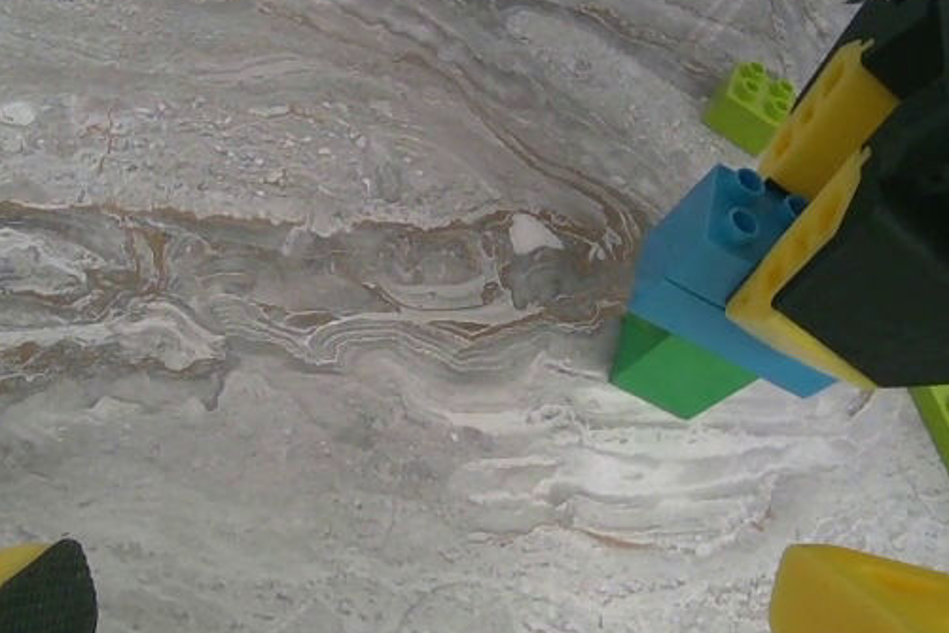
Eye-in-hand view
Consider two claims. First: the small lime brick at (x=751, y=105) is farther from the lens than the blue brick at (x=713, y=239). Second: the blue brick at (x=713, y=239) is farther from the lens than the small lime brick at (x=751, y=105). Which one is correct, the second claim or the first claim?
the first claim

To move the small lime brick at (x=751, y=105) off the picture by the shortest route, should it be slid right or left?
right

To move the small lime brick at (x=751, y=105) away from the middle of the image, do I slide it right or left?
right

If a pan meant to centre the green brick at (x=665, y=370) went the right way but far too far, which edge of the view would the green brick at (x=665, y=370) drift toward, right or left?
left

